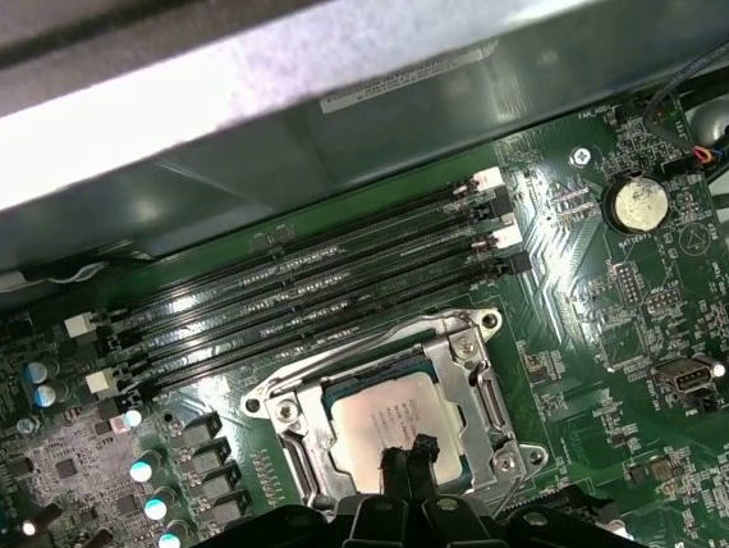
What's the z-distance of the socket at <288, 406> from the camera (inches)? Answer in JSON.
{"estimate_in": 7.4}
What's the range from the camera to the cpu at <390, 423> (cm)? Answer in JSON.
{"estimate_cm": 18.6}
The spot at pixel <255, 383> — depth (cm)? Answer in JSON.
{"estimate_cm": 19.3}
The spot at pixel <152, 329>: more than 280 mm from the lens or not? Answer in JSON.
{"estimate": false}
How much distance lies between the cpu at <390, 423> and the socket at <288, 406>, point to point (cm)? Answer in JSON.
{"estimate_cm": 3.8}
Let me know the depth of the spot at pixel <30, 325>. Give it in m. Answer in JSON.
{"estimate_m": 0.191}
